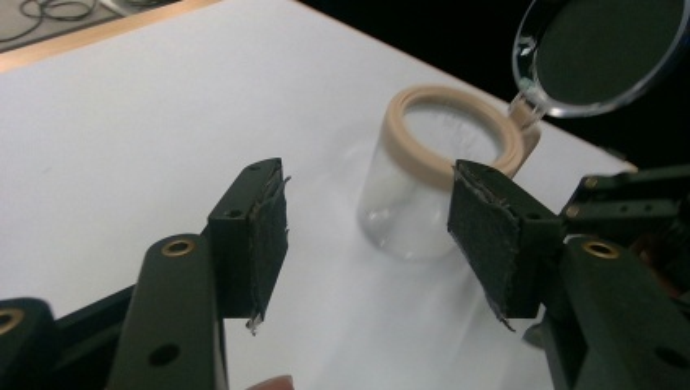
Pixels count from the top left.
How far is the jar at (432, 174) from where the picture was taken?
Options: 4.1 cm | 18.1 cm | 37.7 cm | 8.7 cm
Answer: 18.1 cm
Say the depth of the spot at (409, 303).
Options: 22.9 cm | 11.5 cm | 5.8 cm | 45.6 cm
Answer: 22.9 cm
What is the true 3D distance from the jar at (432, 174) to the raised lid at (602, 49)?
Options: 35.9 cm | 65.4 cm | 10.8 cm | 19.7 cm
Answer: 10.8 cm
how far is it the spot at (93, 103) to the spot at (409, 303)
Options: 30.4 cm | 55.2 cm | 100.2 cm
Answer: 30.4 cm
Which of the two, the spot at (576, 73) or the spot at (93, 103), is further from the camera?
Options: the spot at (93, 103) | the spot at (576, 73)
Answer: the spot at (93, 103)
